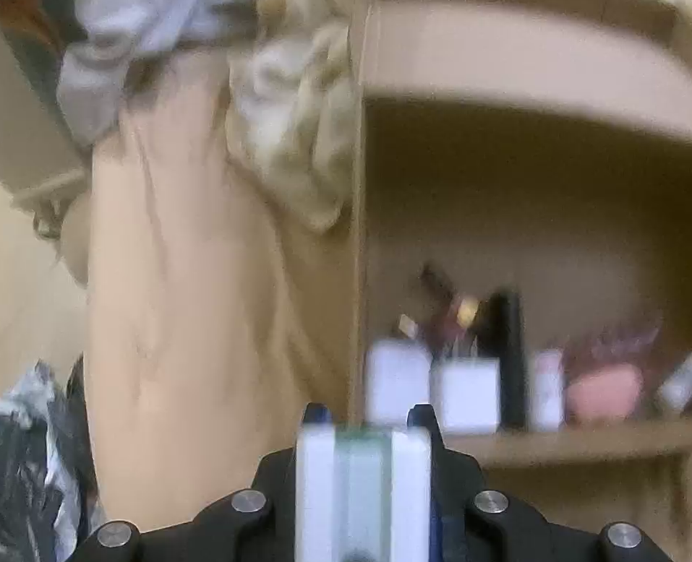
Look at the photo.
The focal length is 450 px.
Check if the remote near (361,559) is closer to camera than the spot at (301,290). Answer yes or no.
Yes.
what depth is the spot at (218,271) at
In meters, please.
0.322 meters.
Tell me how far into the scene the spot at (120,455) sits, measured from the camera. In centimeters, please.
26.6 centimeters.
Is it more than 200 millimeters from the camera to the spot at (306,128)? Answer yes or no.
Yes.
